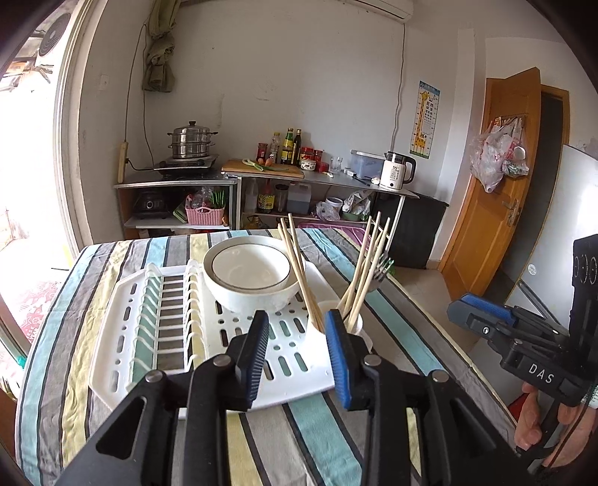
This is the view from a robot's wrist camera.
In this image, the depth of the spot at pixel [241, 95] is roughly 1.2 metres.
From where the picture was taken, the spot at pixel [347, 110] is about 1.4 metres away.
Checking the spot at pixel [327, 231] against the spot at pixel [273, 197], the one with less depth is the spot at pixel [327, 231].
